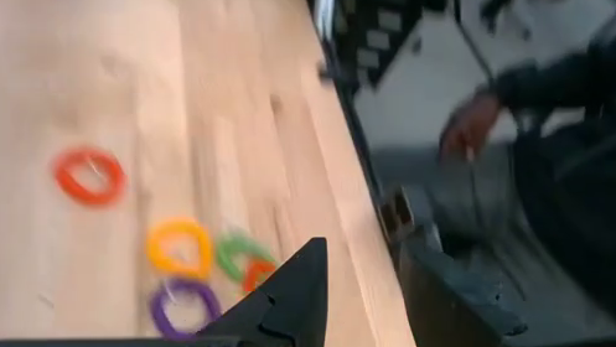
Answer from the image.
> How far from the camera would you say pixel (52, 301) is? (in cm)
I'd say 28.5 cm.
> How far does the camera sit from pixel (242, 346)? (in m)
Roughly 0.035 m from the viewpoint.
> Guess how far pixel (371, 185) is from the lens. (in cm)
44.1 cm.
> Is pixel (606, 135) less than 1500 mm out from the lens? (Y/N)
Y
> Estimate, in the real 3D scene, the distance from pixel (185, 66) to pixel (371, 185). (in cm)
The distance is about 24.6 cm.
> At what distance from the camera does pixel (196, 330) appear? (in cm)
The depth is 30.2 cm.
